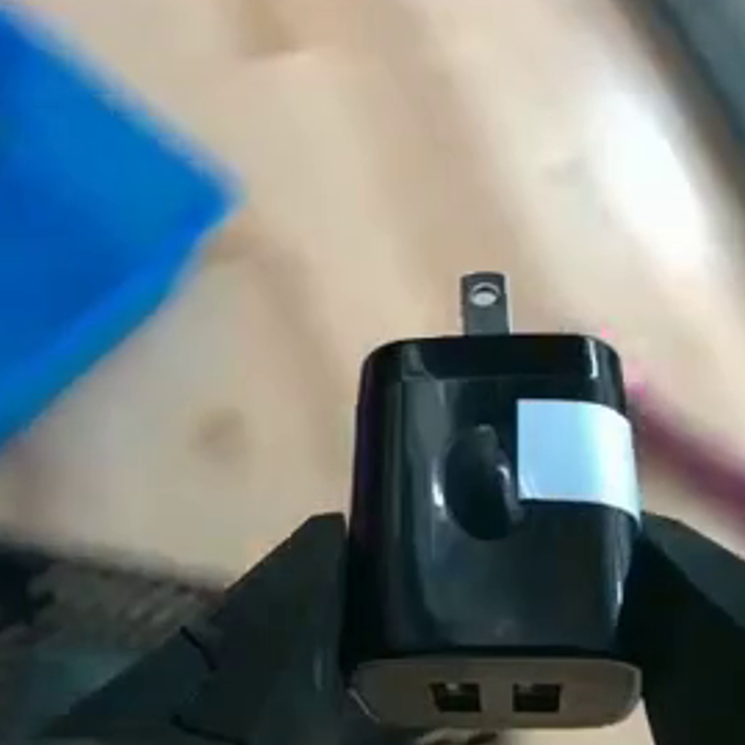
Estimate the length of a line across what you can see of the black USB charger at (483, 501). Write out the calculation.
Real span ≈ 3.0 cm
Edge pixels: (353, 501), (635, 501)
Apparent span = 635 − 353 = 282 px
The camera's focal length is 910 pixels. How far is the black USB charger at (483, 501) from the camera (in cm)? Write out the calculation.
Depth = focal length × real span / apparent span = 910 × 3.0 / 282 = 9.7 cm
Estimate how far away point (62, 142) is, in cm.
32.5
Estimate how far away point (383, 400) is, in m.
0.102
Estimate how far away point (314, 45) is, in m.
0.404
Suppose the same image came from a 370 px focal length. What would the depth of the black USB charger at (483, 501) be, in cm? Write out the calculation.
Depth = focal length × real span / apparent span = 370 × 3.0 / 282 = 3.9 cm
